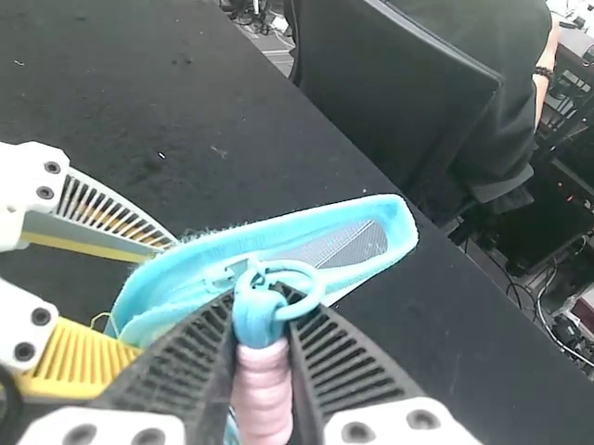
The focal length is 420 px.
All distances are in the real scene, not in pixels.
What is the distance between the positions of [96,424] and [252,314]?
0.045m

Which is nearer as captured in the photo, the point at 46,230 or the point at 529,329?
the point at 46,230

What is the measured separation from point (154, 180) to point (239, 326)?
0.342 m

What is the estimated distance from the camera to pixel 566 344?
1.226 m

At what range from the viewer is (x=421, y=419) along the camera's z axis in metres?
0.077

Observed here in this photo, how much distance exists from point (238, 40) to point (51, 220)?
1.820 ft

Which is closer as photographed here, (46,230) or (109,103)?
(46,230)

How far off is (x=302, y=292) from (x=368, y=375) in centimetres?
3.4

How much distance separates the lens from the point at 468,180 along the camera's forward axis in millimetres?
772

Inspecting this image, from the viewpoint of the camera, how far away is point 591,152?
120.3 centimetres

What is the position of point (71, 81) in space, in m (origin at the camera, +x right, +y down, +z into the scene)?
(-0.244, -0.152, 0.470)

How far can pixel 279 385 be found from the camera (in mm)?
113

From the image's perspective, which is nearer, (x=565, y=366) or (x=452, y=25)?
(x=565, y=366)

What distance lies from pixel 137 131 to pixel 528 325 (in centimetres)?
47.3

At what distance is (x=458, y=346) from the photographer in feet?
1.356

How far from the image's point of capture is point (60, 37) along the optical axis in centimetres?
51.0

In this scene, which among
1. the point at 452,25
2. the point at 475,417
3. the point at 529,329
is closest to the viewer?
the point at 475,417

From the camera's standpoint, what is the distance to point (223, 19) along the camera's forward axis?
0.662 meters

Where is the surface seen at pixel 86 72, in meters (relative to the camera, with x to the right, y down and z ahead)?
(-0.235, -0.166, 0.486)

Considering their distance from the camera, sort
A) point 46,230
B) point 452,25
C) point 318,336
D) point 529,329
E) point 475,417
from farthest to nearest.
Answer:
point 452,25 → point 529,329 → point 475,417 → point 46,230 → point 318,336

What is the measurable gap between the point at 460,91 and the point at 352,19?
186 millimetres

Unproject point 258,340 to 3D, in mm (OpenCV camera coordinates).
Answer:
(-9, 32, 109)

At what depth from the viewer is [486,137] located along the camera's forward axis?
66.6cm
